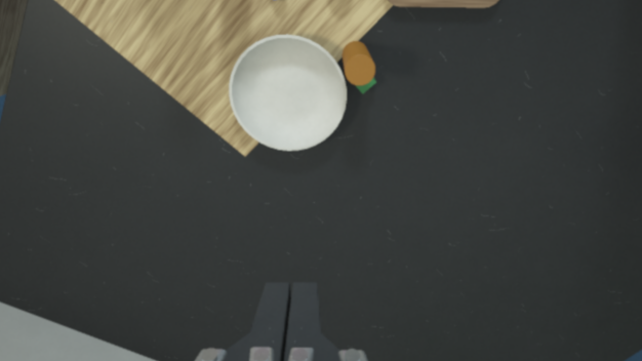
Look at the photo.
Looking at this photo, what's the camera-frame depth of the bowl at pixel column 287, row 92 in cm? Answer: 44.4 centimeters
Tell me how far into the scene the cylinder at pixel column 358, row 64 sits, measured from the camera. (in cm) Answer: 35.5 centimeters
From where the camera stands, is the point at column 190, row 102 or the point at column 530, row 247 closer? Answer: the point at column 190, row 102
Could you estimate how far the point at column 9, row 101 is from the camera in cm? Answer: 46.0 centimeters
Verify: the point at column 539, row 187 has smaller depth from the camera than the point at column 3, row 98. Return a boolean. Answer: true
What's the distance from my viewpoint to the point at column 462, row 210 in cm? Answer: 52.3 centimeters
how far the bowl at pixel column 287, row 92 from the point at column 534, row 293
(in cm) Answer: 48.2 centimeters
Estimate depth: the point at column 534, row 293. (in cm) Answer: 59.2 centimeters
